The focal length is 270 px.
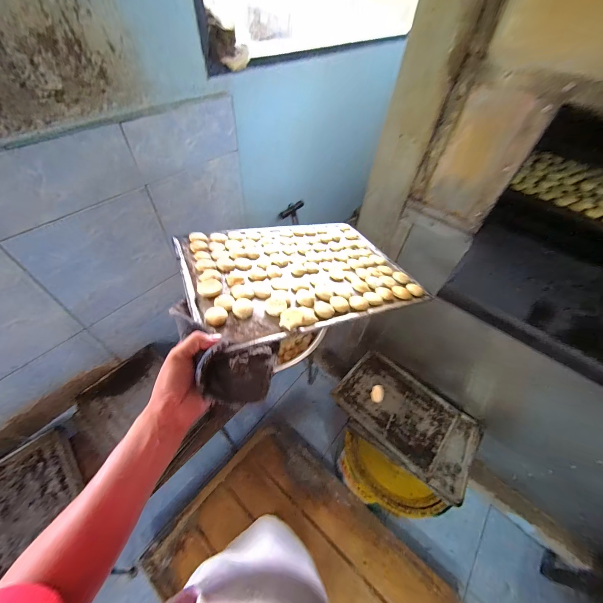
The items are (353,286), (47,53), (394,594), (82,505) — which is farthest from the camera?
(394,594)

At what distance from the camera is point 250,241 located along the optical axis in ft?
1.931

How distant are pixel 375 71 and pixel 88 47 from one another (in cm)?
120.6

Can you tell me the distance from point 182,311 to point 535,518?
1.688 m

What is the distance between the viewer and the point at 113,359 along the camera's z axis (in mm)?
1180

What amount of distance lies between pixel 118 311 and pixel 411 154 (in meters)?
1.156

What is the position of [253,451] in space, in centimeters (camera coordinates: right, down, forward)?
(-23.9, 75.4, 134.7)

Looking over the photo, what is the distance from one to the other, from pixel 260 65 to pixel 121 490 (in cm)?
129.0

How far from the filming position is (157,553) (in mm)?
1085

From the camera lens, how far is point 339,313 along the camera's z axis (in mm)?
463

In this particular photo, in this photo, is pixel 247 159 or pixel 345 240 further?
pixel 247 159

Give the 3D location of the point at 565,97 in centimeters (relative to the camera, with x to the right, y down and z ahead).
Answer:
(46.7, -36.1, 47.4)

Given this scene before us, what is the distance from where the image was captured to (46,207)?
730 mm

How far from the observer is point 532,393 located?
3.796 ft

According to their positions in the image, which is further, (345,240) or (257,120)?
(257,120)

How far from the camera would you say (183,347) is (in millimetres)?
345

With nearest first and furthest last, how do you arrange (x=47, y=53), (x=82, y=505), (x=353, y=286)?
(x=82, y=505) → (x=353, y=286) → (x=47, y=53)

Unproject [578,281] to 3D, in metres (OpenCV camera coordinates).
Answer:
(0.594, -0.042, 0.574)

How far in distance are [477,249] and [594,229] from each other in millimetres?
299

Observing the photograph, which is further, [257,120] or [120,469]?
[257,120]

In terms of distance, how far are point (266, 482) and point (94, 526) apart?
1.178 metres

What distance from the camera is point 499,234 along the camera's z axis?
69.7 cm

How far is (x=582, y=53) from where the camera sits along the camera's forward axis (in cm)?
43.8
